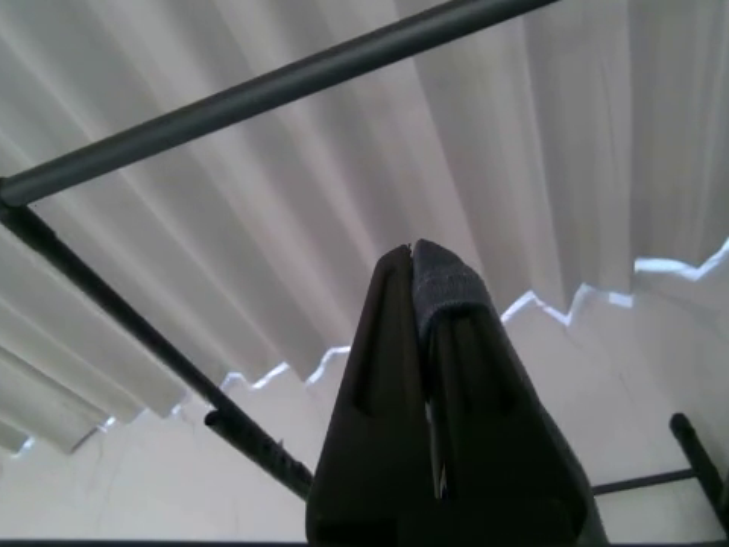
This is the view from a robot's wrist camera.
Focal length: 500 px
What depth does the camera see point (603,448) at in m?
1.157
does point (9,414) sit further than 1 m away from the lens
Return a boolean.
True
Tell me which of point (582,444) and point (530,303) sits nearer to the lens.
point (582,444)
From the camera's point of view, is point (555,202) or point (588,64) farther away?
point (555,202)
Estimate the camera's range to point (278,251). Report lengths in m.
1.293
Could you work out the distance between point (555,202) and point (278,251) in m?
0.700
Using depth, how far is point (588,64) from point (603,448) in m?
0.864
